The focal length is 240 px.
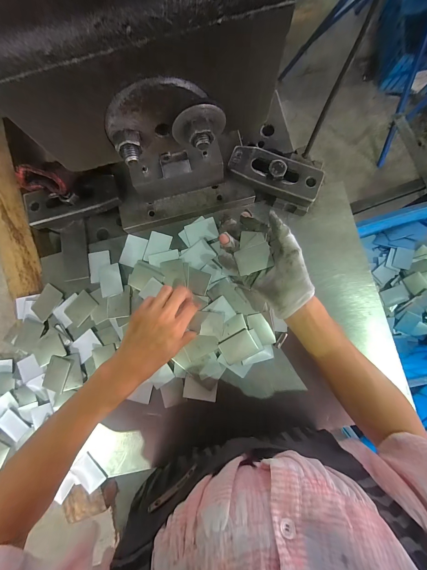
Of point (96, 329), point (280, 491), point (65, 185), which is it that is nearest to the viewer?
point (280, 491)

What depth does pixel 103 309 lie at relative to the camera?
1.208 ft

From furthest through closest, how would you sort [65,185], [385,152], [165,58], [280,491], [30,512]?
[385,152] → [65,185] → [30,512] → [280,491] → [165,58]

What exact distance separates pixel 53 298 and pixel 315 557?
0.42 m

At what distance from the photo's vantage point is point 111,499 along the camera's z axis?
37.5 centimetres

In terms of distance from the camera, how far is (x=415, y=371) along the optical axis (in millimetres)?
465

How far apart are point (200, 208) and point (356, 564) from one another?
374 millimetres

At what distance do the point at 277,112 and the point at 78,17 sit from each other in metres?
0.36

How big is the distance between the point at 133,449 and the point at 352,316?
379 mm

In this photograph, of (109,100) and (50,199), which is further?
(50,199)

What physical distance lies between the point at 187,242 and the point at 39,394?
323mm

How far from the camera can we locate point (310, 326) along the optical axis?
0.943 ft

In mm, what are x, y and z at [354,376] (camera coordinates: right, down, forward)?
(158, 102, 272)

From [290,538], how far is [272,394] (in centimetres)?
19.1

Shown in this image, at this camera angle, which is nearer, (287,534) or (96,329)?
(287,534)

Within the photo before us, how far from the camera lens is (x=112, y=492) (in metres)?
0.38

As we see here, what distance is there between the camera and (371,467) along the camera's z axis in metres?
0.24

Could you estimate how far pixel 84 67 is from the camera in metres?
0.12

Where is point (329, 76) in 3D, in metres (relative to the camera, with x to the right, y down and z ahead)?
(0.572, -1.029, 1.197)

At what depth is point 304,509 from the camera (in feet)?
0.56

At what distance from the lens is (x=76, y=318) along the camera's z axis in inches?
14.78

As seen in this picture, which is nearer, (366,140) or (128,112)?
(128,112)

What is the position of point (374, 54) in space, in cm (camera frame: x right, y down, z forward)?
(80.0, -114.1, 120.2)
